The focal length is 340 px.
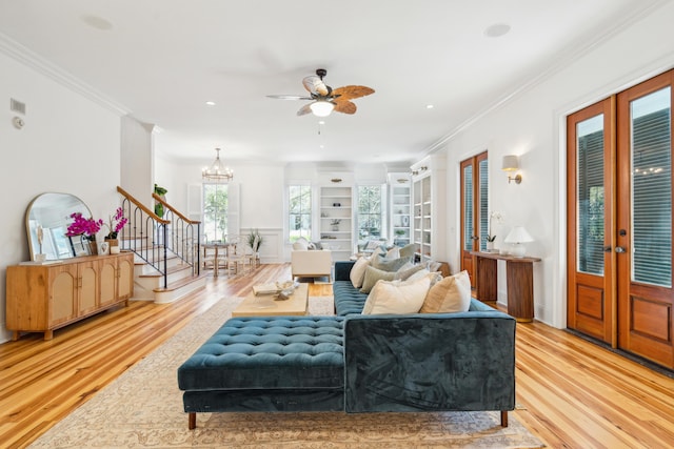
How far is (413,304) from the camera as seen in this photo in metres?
2.12

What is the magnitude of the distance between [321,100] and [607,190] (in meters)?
3.03

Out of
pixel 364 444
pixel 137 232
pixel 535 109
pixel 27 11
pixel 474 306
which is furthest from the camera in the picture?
pixel 137 232

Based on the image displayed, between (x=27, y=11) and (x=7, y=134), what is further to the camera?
(x=7, y=134)

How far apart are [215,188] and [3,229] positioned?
6546 millimetres

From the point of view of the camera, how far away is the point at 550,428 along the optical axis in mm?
2004

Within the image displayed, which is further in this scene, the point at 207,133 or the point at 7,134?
the point at 207,133

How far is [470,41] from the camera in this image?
331cm

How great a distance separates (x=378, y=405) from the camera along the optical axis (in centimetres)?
190

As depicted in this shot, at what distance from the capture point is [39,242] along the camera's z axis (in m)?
3.84

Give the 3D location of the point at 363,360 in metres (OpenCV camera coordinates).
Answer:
(0.15, 0.75, 1.88)

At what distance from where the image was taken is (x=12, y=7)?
286 centimetres

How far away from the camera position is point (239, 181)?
9.95 m

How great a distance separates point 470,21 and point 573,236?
250 cm

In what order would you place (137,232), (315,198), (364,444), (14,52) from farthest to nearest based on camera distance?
(315,198) > (137,232) > (14,52) > (364,444)

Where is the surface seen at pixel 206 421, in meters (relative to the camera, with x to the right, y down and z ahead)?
(-0.78, 1.18, 2.05)

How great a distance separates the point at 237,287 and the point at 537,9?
229 inches

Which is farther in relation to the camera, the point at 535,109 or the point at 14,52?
the point at 535,109

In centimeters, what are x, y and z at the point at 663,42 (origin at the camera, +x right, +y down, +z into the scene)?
(258, -143, 270)

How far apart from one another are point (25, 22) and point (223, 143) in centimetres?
461

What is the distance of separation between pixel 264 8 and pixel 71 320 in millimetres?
3793

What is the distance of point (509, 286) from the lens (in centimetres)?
421

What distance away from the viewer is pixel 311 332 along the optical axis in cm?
240
